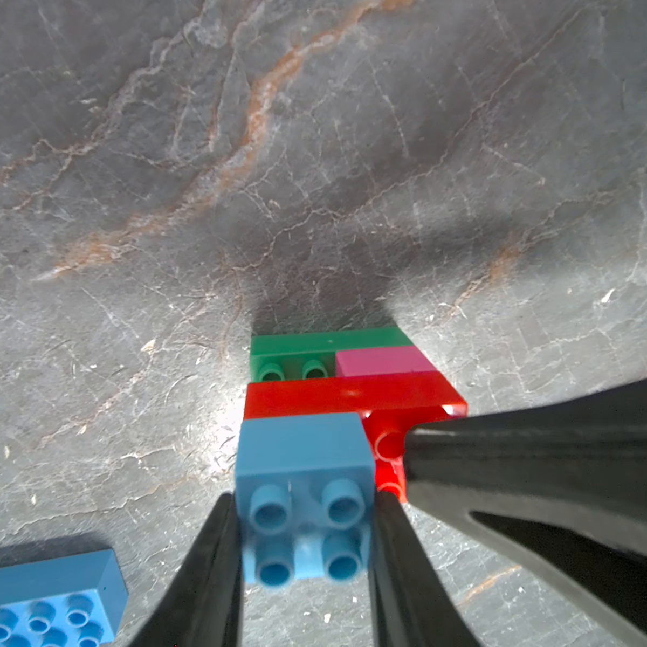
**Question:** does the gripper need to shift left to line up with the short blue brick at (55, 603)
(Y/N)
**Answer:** Y

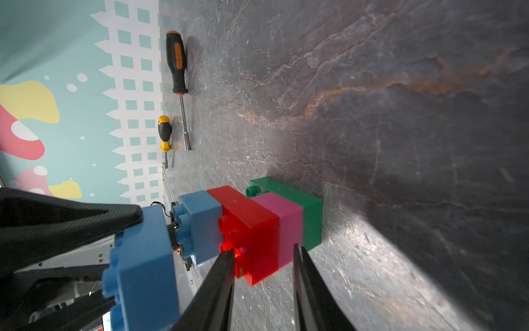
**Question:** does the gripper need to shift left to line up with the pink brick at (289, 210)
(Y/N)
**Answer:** N

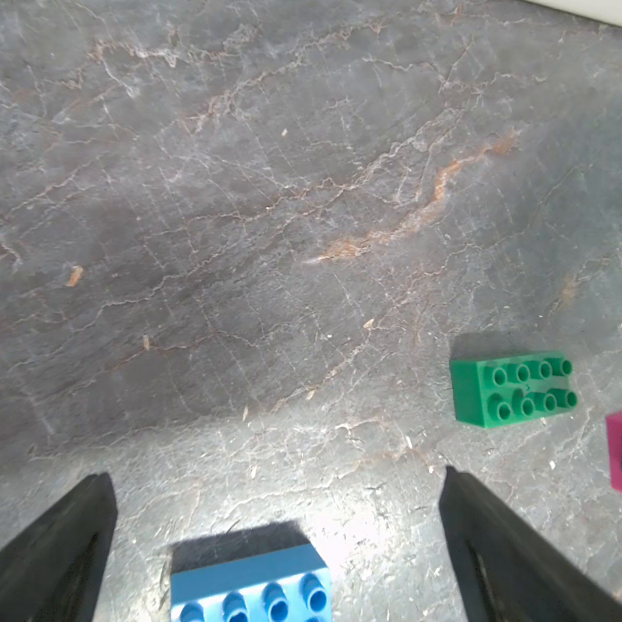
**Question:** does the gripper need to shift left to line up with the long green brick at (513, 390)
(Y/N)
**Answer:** N

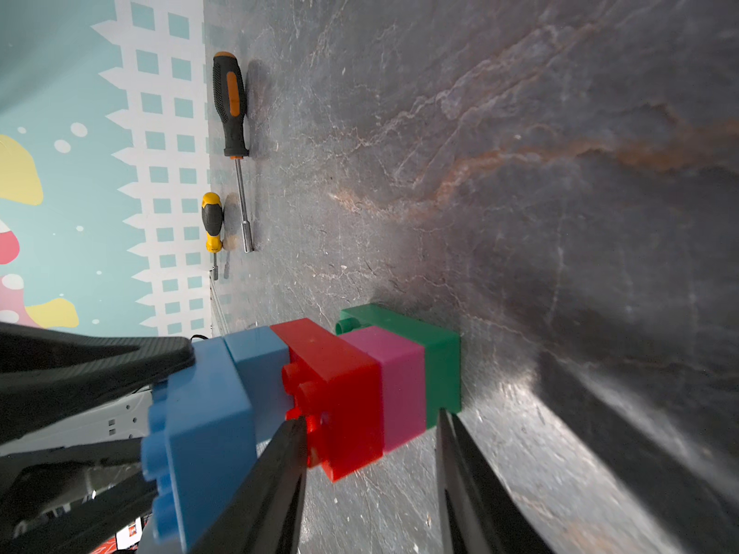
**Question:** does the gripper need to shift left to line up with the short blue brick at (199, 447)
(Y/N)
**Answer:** Y

